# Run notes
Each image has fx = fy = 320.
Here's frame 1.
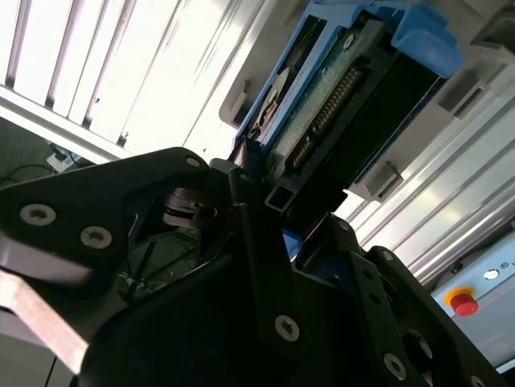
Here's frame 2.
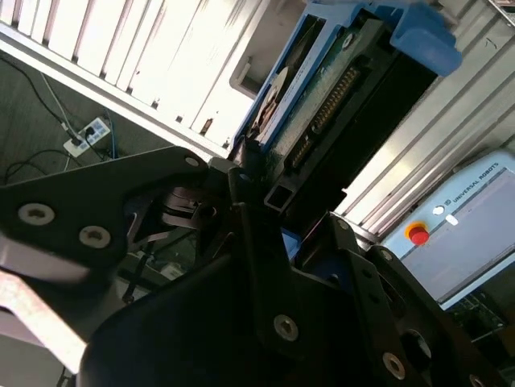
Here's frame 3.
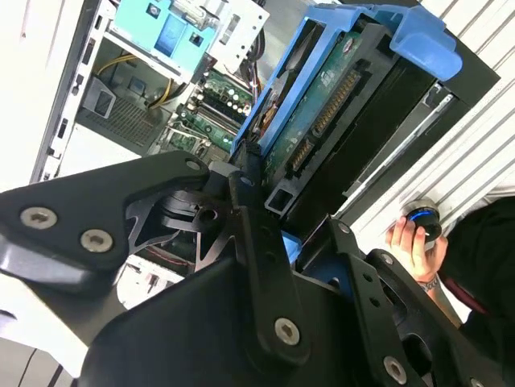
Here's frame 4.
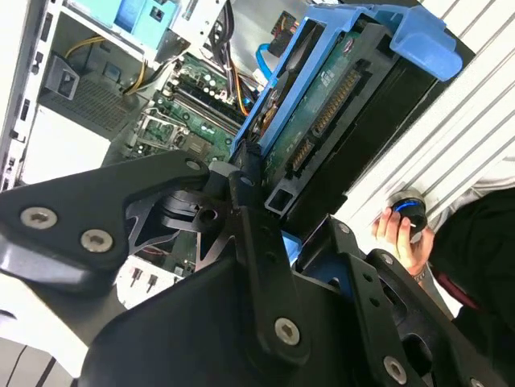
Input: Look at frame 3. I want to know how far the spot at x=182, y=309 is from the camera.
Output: Roughly 0.065 m from the viewpoint.
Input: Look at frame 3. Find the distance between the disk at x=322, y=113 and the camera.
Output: I'd say 0.113 m.
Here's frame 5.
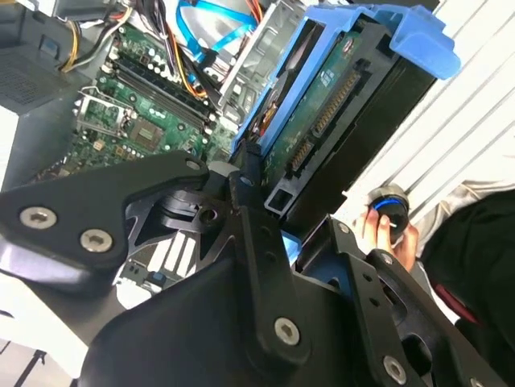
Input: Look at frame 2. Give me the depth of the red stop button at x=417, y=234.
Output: Maybe 0.512 m.
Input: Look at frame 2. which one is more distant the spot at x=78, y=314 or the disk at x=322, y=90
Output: I think the disk at x=322, y=90.
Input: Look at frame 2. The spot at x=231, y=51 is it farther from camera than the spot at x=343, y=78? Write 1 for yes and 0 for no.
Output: 1
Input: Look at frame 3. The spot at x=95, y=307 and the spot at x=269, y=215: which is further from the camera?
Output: The spot at x=269, y=215 is the more distant one.
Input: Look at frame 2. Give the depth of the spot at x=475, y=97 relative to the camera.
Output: It's about 0.452 m away.
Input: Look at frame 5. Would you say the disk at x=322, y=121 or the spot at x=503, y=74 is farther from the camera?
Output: The spot at x=503, y=74 is the farther one.
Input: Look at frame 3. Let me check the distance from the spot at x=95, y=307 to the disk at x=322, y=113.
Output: Best guess: 0.090 m.
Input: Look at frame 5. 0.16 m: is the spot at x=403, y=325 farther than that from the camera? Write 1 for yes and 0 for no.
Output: 0
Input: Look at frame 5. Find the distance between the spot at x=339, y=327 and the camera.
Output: Estimated at 0.079 m.
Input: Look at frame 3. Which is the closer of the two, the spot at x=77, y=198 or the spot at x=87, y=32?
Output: Looks like the spot at x=77, y=198.
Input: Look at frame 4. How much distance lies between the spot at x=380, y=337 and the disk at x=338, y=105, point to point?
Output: Estimated: 0.073 m.
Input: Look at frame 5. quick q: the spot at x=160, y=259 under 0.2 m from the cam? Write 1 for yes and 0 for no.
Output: 0
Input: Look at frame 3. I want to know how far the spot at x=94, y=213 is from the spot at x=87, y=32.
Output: ~0.288 m
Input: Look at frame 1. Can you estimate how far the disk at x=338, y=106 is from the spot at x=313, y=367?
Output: roughly 0.075 m
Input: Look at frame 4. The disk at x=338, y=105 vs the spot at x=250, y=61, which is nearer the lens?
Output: Going with the disk at x=338, y=105.
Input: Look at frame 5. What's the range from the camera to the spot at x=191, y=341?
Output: Estimated at 0.060 m.
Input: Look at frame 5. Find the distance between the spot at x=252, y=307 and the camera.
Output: It's 0.065 m away.
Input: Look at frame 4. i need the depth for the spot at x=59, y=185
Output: Roughly 0.074 m.
